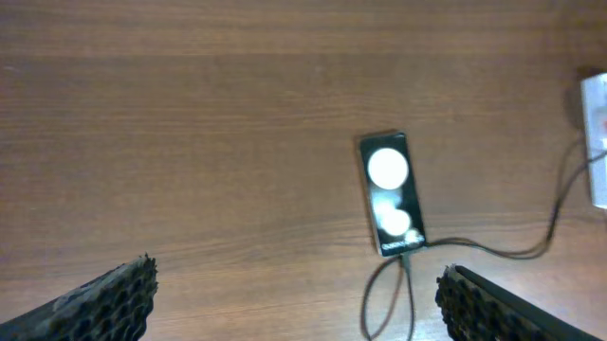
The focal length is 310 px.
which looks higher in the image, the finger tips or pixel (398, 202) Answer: pixel (398, 202)
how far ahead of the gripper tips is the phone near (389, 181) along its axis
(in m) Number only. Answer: 0.303
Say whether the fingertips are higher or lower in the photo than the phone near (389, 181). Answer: lower
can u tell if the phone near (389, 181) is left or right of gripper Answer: right
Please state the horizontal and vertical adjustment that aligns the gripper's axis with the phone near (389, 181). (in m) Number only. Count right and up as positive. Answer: (0.117, -0.127)
